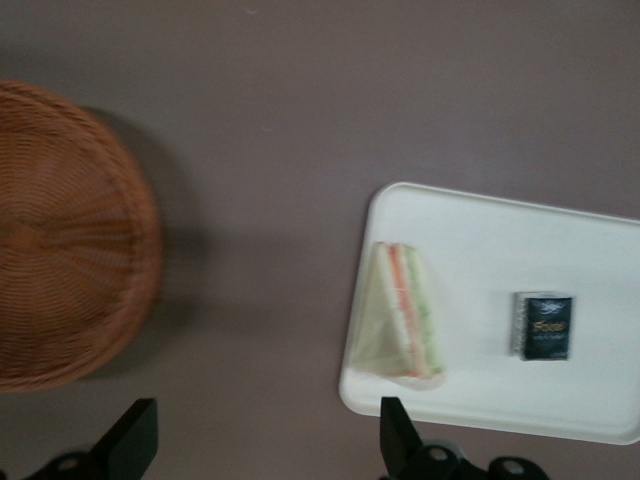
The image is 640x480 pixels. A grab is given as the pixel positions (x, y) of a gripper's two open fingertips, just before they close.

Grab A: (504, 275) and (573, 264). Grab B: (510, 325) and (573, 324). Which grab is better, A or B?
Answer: B

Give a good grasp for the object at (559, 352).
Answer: [[507, 329], [576, 321]]

